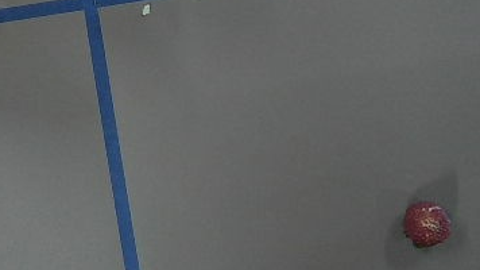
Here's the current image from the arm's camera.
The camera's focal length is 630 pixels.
What depth does the camera see the red strawberry at in inches? -> 16.4 in
What would you say the width of the red strawberry is in inches? -> 1.2 in
